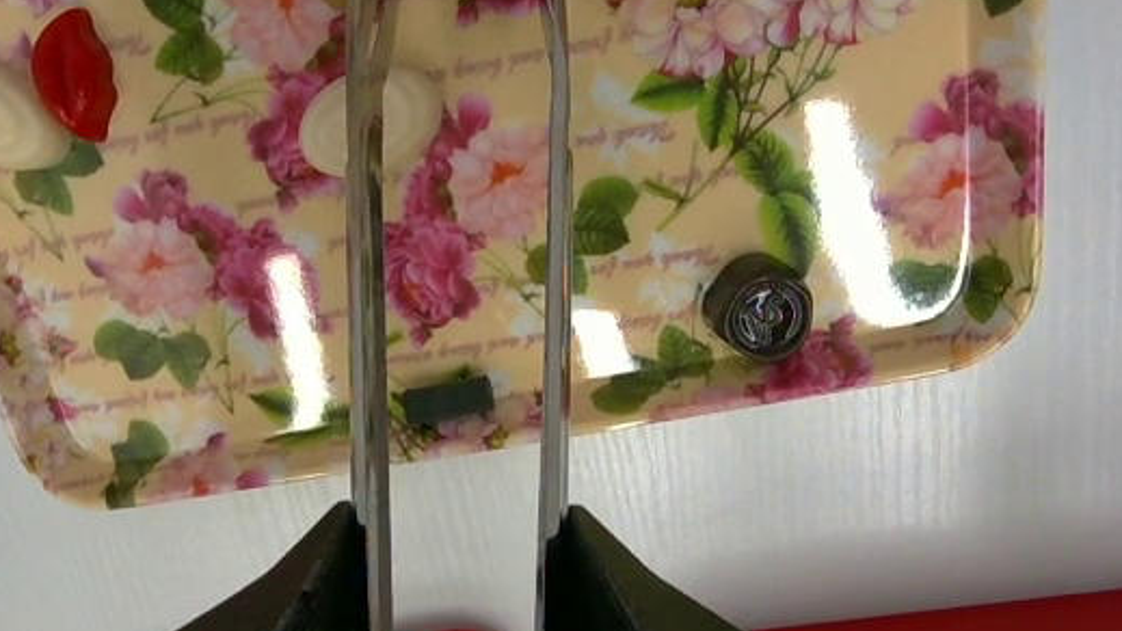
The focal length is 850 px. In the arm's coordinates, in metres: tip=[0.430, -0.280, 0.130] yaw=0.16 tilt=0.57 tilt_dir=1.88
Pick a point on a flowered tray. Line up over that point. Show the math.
Flowered tray: pixel (790, 98)
Where the gripper would land: (495, 374)
Gap right in the picture ≈ 0.076 m
Gap up in the picture ≈ 0.077 m
Picture right, in the arm's axes = (cos(yaw), sin(yaw)) = (cos(0.16), sin(0.16)) = (0.987, 0.159)
Picture up, in the arm's axes = (-sin(yaw), cos(yaw)) = (-0.159, 0.987)
Move = gap right · picture right + gap up · picture up = 0.076 · (0.987, 0.159) + 0.077 · (-0.159, 0.987) = (0.063, 0.088) m
New position = tip + move = (0.430, -0.280) + (0.063, 0.088) = (0.493, -0.192) m
Distance to move = √(0.063² + 0.088²) = 0.108 m
Lined up before the move (within 0.02 m)? 0.108 ≥ 0.02, so no
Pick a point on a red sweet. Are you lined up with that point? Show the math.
Red sweet: pixel (74, 65)
Where the gripper would land: (495, 374)
Gap right in the picture ≈ -0.110 m
Gap up in the picture ≈ 0.086 m
Picture right, in the arm's axes = (cos(yaw), sin(yaw)) = (cos(0.16), sin(0.16)) = (0.987, 0.159)
Picture up, in the arm's axes = (-sin(yaw), cos(yaw)) = (-0.159, 0.987)
Move = gap right · picture right + gap up · picture up = -0.110 · (0.987, 0.159) + 0.086 · (-0.159, 0.987) = (-0.122, 0.067) m
New position = tip + move = (0.430, -0.280) + (-0.122, 0.067) = (0.308, -0.213) m
Distance to move = √((-0.122)² + 0.067²) = 0.139 m
Lined up (within 0.02 m)? 0.139 ≥ 0.02, so no
